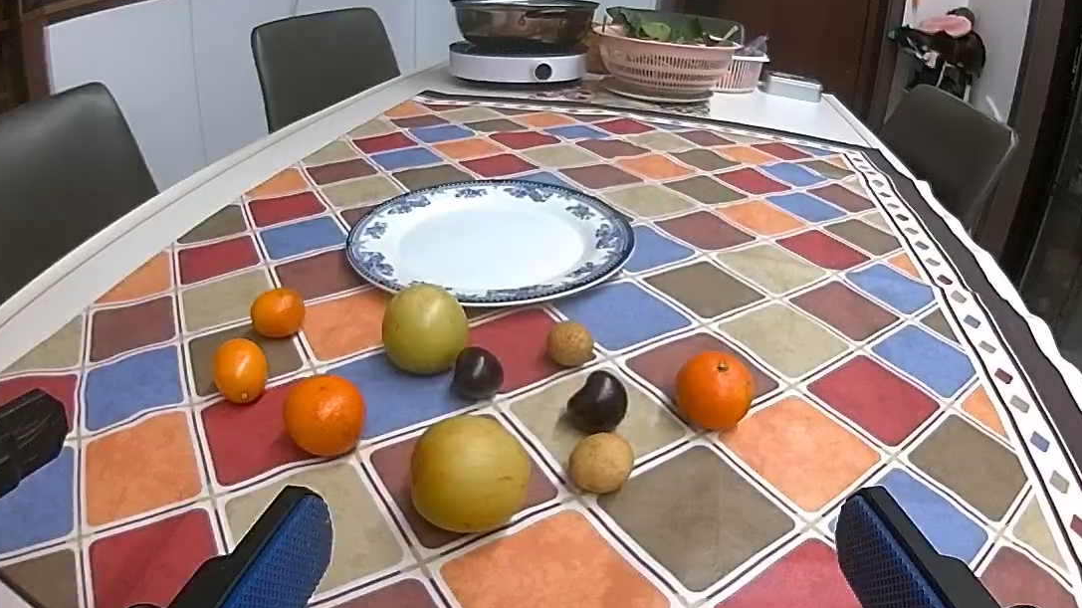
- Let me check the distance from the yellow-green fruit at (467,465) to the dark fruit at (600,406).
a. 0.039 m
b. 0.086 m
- b.
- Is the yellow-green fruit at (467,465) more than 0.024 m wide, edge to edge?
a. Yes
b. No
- a.
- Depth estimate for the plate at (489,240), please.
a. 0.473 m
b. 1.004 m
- a.
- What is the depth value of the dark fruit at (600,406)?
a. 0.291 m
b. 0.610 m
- a.
